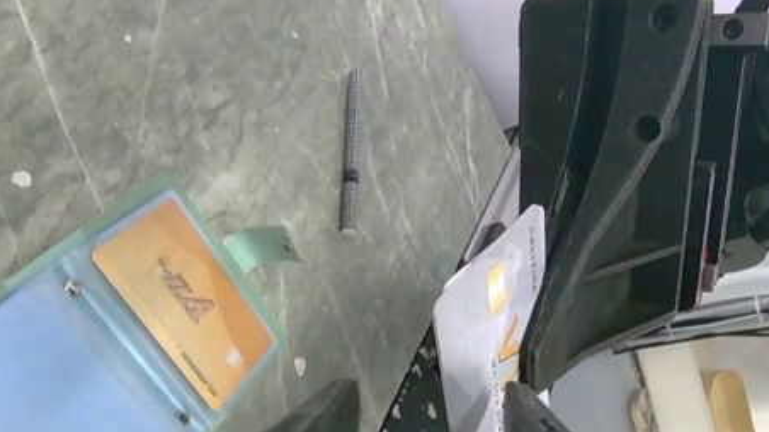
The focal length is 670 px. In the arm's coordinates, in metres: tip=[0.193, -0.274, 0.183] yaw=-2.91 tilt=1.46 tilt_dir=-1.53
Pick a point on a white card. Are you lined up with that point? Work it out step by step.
White card: at (475, 417)
Going straight down, the gripper lands at: (461, 401)
Offset right in the picture: about 0.002 m
Offset up in the picture: about -0.003 m
Picture right, in the arm's axes = (cos(yaw), sin(yaw)) = (cos(-2.91), sin(-2.91)) = (-0.973, -0.230)
Picture up, in the arm's axes = (-sin(yaw), cos(yaw)) = (0.230, -0.973)
Move = offset right * picture right + offset up * picture up = 0.002 * (-0.973, -0.230) + (-0.003) * (0.230, -0.973) = (-0.003, 0.002) m
New position = tip + move = (0.193, -0.274) + (-0.003, 0.002) = (0.190, -0.272) m
Length of the move = sqrt((-0.003)^2 + 0.002^2) = 0.004 m
Lined up (within 0.02 m)? 0.004 < 0.02, so yes
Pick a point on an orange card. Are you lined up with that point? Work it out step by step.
Orange card: at (187, 312)
Going straight down, the gripper lands at: (461, 401)
Offset right in the picture: about 0.038 m, ignoring height (the point only appears left of the landing spot because of the viewpoint)
Offset up in the picture: about 0.087 m
Picture right, in the arm's axes = (cos(yaw), sin(yaw)) = (cos(-2.91), sin(-2.91)) = (-0.973, -0.230)
Picture up, in the arm's axes = (-sin(yaw), cos(yaw)) = (0.230, -0.973)
Move = offset right * picture right + offset up * picture up = 0.038 * (-0.973, -0.230) + 0.087 * (0.230, -0.973) = (-0.017, -0.093) m
New position = tip + move = (0.193, -0.274) + (-0.017, -0.093) = (0.176, -0.367) m
Length of the move = sqrt((-0.017)^2 + (-0.093)^2) = 0.095 m
Lined up (within 0.02 m)? 0.095 >= 0.02, so no
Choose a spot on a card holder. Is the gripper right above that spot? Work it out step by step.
Card holder: at (33, 417)
Going straight down, the gripper lands at: (461, 401)
Offset right in the picture: about -0.010 m
Offset up in the picture: about 0.024 m, ignoring height (the point only appears below the landing spot because of the viewpoint)
Picture right, in the arm's axes = (cos(yaw), sin(yaw)) = (cos(-2.91), sin(-2.91)) = (-0.973, -0.230)
Picture up, in the arm's axes = (-sin(yaw), cos(yaw)) = (0.230, -0.973)
Move = offset right * picture right + offset up * picture up = -0.010 * (-0.973, -0.230) + 0.024 * (0.230, -0.973) = (0.015, -0.021) m
New position = tip + move = (0.193, -0.274) + (0.015, -0.021) = (0.208, -0.295) m
Length of the move = sqrt(0.015^2 + (-0.021)^2) = 0.026 m
Lined up (within 0.02 m)? 0.026 >= 0.02, so no
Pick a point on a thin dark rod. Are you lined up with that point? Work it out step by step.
Thin dark rod: at (351, 152)
Going straight down, the gripper lands at: (461, 401)
Offset right in the picture: about 0.132 m, ignoring height (the point only appears left of the landing spot because of the viewpoint)
Offset up in the picture: about 0.251 m
Picture right, in the arm's axes = (cos(yaw), sin(yaw)) = (cos(-2.91), sin(-2.91)) = (-0.973, -0.230)
Picture up, in the arm's axes = (-sin(yaw), cos(yaw)) = (0.230, -0.973)
Move = offset right * picture right + offset up * picture up = 0.132 * (-0.973, -0.230) + 0.251 * (0.230, -0.973) = (-0.071, -0.275) m
New position = tip + move = (0.193, -0.274) + (-0.071, -0.275) = (0.122, -0.549) m
Length of the move = sqrt((-0.071)^2 + (-0.275)^2) = 0.284 m
Lined up (within 0.02 m)? 0.284 >= 0.02, so no
